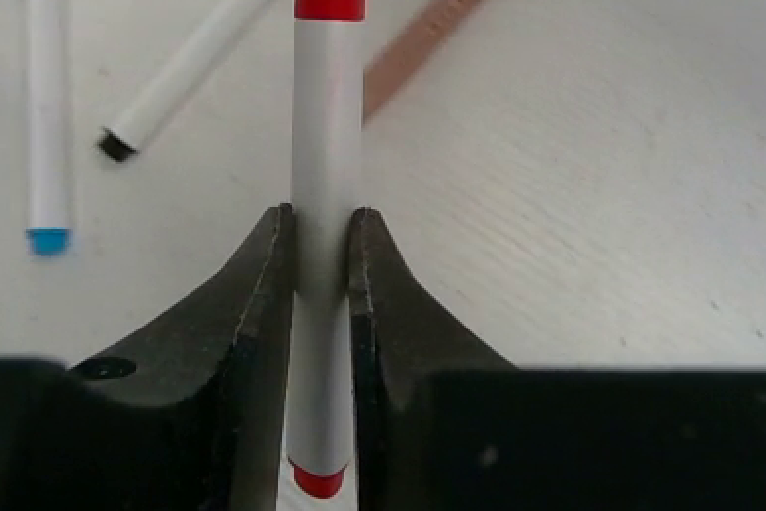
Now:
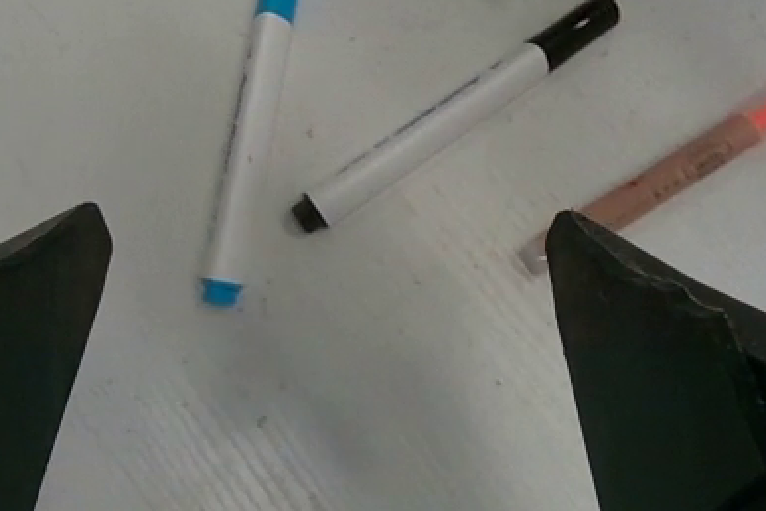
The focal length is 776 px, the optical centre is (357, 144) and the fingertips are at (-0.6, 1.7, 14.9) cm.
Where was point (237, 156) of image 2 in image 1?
[31, 111]
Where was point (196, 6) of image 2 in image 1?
out of view
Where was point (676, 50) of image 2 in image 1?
out of view
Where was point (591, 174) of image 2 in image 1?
[375, 28]
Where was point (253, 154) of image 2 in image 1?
[46, 105]
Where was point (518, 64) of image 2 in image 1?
out of view
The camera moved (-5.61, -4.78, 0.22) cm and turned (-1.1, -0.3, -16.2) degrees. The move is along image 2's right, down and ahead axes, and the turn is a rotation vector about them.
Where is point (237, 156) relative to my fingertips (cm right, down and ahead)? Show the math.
In image 1: (31, 111)
Lens distortion: small
With the camera's turn undone = (31, 111) rotated by (1.1, 0.3, 16.2) degrees = (59, 7)
Shift in x = 59 - 237 = -178 px
Pixels from centre = 59 - 357 = -298 px
Depth = (focal length * move right - pixels from centre * move ahead) / shift = (776 * (-5.61) - (-298) * 0.22) / (-178) = (-4353.36 - (-65.56)) / (-178) = -4287.8 / (-178) = 24.1 cm
Right of the camera = (x - centre x) * depth / focal length = (237 - 357) * 24.1 / 776 = -3.7 cm
Down from the camera = (y - centre y) * depth / focal length = (156 - 144) * 24.1 / 776 = 0.4 cm
Offset = (right, down, depth) - fingertips = (-3.7, 0.4, 24.1) - (-0.6, 1.7, 14.9) = (-3.1, -1.3, 9.2) cm
Between the fingers? no
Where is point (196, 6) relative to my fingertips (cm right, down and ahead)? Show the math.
In image 1: out of view, so can't triangulate
Estimated depth ~ 26.1 cm
Right of the camera = (x - centre x) * depth / focal length = (196 - 357) * 26.1 / 776 = -5.4 cm
Down from the camera = (y - centre y) * depth / focal length = (6 - 144) * 26.1 / 776 = -4.6 cm
Offset = (right, down, depth) - fingertips = (-5.4, -4.6, 26.1) - (-0.6, 1.7, 14.9) = (-4.8, -6.3, 11.2) cm
Between the fingers? no
